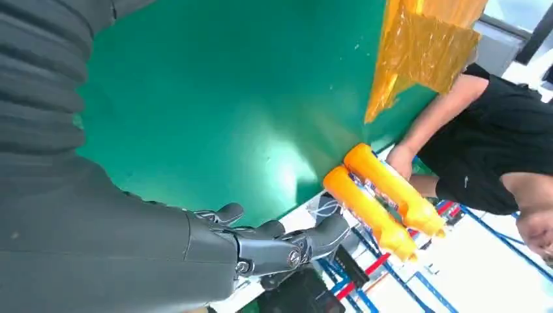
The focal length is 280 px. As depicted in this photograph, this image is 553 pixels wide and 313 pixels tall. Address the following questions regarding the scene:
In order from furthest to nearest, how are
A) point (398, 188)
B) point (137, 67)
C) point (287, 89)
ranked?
point (398, 188), point (287, 89), point (137, 67)

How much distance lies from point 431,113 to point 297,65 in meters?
0.583

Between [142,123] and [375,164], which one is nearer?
[142,123]

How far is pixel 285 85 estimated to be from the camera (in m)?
0.449

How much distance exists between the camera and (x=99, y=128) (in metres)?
0.323

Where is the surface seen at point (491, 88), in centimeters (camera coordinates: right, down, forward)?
(61.8, -20.1, 80.3)

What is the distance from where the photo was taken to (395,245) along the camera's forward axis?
2.046 ft

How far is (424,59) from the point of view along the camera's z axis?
1.652 ft

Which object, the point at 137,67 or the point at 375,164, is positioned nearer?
the point at 137,67

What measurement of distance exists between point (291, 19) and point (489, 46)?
3.823 ft

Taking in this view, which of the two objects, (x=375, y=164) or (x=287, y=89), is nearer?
(x=287, y=89)

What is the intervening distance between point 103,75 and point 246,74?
174 mm

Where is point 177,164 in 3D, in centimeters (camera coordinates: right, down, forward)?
(-15.0, 1.0, 42.9)

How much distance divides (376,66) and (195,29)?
380 millimetres

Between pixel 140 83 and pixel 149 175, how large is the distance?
5.83 inches

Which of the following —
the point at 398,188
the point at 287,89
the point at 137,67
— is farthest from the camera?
the point at 398,188

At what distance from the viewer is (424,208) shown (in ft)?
2.026

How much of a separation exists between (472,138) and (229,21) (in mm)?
825

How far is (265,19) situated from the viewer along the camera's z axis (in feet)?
1.154

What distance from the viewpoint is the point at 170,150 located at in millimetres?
403

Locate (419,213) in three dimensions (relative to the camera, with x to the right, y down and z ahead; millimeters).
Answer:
(314, 121, 616)

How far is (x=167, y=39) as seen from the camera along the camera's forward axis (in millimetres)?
301

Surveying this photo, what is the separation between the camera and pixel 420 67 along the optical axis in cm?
51.8
